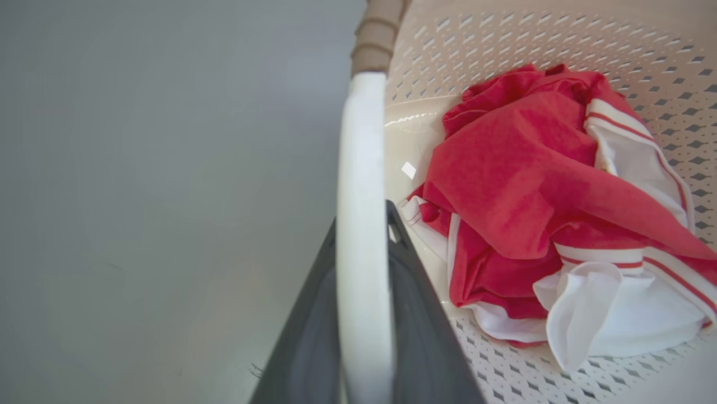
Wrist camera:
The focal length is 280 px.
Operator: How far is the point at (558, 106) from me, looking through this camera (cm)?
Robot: 16.1
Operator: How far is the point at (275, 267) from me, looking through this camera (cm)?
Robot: 28.1
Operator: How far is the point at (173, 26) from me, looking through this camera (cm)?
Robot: 26.6
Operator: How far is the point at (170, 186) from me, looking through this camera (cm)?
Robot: 26.1
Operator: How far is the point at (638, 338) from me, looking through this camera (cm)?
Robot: 15.7
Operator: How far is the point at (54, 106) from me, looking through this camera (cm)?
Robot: 23.6
